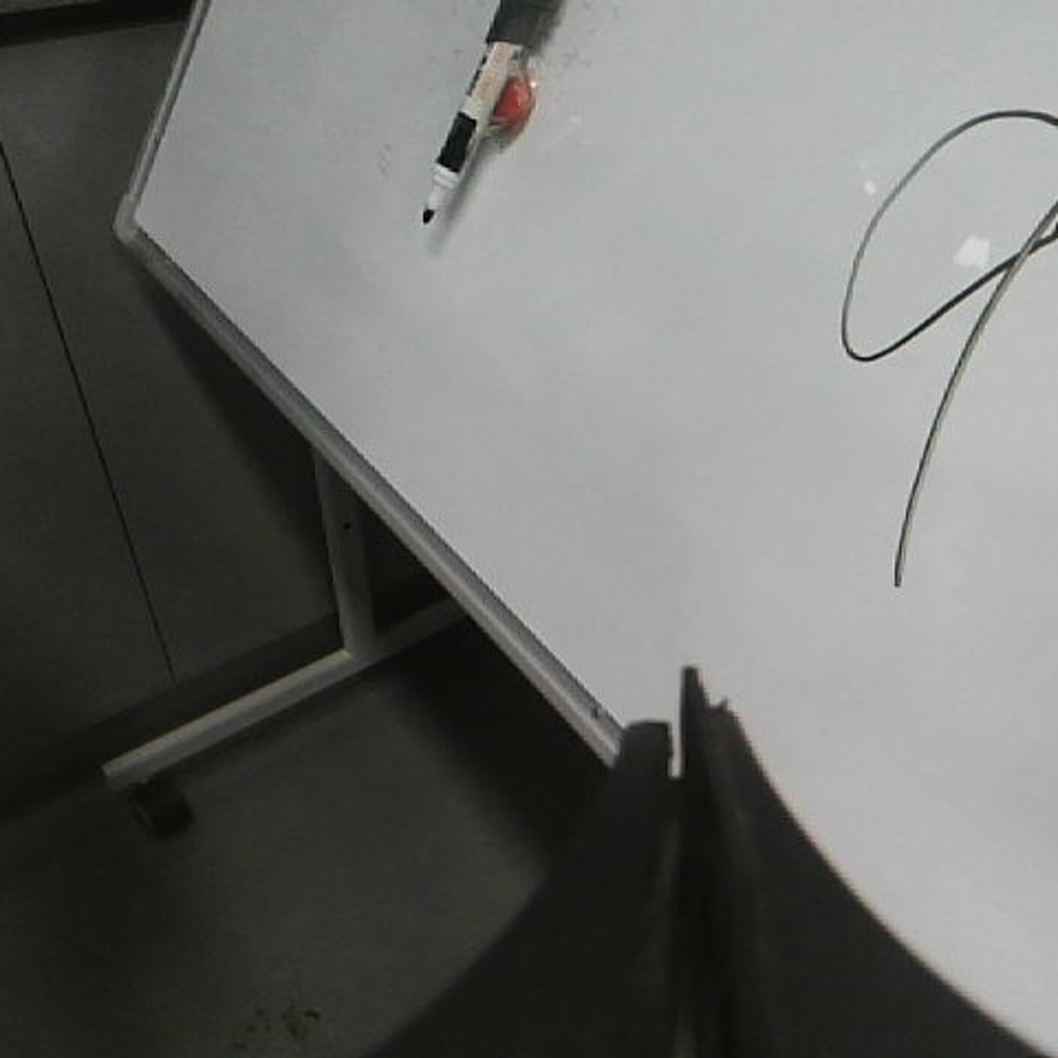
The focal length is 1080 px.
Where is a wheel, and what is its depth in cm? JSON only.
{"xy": [157, 803], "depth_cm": 118.1}
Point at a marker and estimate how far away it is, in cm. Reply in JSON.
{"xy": [481, 98], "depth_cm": 53.4}
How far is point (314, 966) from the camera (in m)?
1.102
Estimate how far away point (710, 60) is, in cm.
48.1
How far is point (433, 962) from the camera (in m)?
1.116
